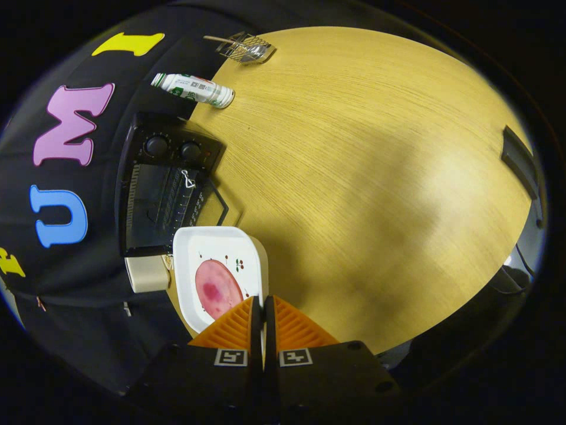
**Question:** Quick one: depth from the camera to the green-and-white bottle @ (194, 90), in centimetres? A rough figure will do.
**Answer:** 28 centimetres.

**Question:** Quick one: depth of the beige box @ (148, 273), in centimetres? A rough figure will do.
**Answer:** 54 centimetres.

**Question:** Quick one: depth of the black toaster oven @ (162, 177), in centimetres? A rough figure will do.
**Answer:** 31 centimetres.

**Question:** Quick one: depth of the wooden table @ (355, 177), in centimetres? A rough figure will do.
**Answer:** 21 centimetres.

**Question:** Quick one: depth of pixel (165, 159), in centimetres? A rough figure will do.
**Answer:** 28 centimetres.

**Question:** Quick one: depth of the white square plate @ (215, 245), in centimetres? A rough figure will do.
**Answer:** 20 centimetres.

